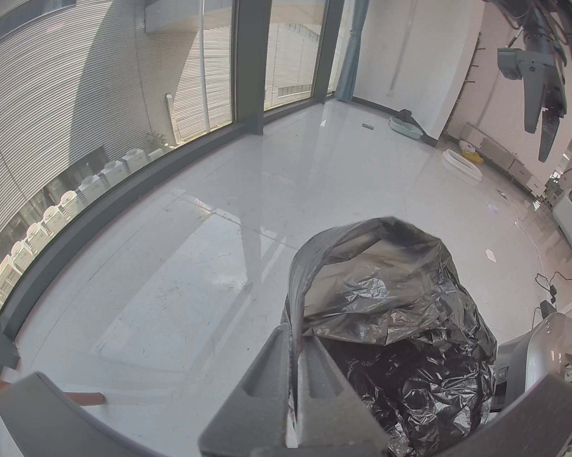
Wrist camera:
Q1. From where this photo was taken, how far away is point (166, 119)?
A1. about 63 cm

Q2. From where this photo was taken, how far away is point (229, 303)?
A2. about 39 cm

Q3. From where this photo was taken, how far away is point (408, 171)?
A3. about 103 cm

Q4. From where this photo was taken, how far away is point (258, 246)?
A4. about 51 cm

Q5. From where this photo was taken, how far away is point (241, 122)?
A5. about 101 cm

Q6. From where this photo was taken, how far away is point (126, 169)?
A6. about 55 cm

